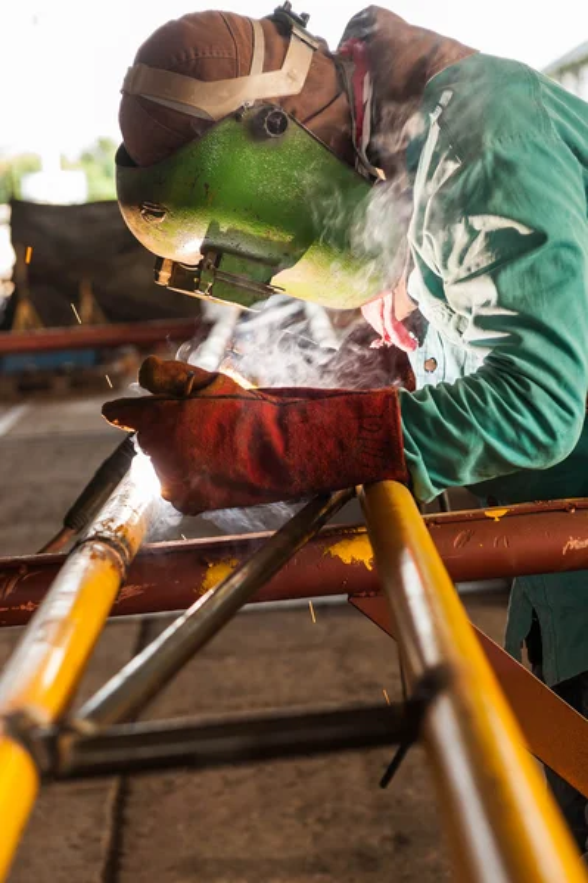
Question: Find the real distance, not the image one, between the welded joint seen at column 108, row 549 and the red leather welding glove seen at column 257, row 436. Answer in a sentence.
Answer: A straight line from the welded joint seen at column 108, row 549 to the red leather welding glove seen at column 257, row 436 would be 6.6 inches long.

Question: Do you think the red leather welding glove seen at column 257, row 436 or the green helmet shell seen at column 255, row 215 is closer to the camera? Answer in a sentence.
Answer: Depth-wise, of the red leather welding glove seen at column 257, row 436 and the green helmet shell seen at column 255, row 215, the nearer is the red leather welding glove.

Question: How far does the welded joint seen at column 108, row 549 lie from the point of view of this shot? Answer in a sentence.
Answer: The range from the camera to the welded joint seen at column 108, row 549 is 43.4 inches.

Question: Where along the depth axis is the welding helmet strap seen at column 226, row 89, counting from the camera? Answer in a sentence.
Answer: The distance from the camera to the welding helmet strap seen at column 226, row 89 is 52.7 inches.

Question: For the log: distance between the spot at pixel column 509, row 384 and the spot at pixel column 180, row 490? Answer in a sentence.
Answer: The spot at pixel column 509, row 384 and the spot at pixel column 180, row 490 sit about 12.4 inches from each other.

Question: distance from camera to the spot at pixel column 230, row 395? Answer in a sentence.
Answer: From the lens, the spot at pixel column 230, row 395 is about 45.4 inches away.

